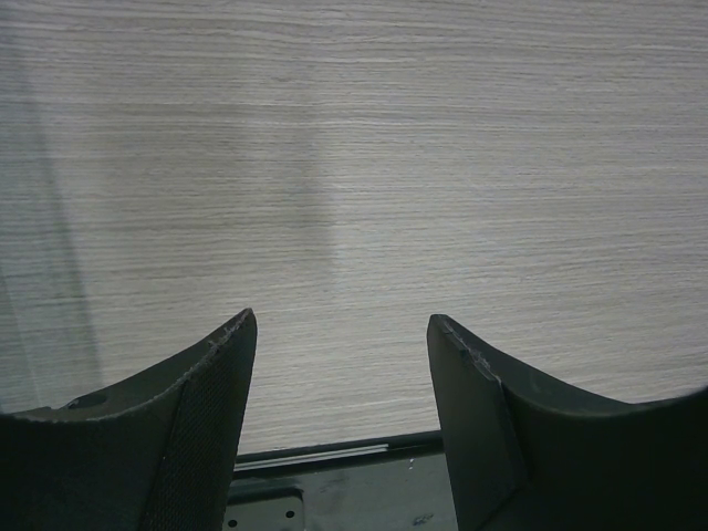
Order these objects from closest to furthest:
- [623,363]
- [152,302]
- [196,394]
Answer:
[196,394]
[152,302]
[623,363]

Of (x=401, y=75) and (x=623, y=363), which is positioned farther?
(x=623, y=363)

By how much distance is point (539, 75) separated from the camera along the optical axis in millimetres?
287

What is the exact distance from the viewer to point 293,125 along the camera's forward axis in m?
0.262

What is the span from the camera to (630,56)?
0.298 m

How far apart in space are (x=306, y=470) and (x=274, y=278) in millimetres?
147

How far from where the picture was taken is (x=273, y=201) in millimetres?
269

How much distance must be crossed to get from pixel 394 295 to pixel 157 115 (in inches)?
7.22

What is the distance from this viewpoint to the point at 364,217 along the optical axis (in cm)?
28.3

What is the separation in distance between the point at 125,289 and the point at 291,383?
0.122m

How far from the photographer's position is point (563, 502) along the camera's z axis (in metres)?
0.063

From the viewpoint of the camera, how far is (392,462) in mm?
329

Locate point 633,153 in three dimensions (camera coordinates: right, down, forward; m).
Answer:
(0.204, -0.084, 0.315)

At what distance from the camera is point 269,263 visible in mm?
277

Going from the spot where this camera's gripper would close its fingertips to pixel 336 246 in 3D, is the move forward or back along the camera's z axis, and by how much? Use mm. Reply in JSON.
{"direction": "forward", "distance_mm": 134}

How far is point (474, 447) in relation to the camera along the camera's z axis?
96mm

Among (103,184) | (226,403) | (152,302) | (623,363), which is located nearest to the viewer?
(226,403)

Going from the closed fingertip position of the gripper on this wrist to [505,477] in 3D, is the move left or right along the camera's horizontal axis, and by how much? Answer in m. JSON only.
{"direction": "right", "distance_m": 0.031}

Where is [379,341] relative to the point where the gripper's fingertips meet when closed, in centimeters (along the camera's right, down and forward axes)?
(2.1, 3.3, 15.6)

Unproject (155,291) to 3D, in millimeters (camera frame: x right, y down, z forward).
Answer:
(-123, 14, 265)

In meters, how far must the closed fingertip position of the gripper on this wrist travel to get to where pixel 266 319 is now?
0.146

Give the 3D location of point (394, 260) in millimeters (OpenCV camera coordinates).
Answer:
(26, -5, 294)

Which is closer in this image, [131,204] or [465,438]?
[465,438]

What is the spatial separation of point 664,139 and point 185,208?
34.1cm

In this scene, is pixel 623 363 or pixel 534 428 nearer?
pixel 534 428

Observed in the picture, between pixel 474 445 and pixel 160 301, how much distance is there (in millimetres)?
226

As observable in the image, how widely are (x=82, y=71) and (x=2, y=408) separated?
0.671ft
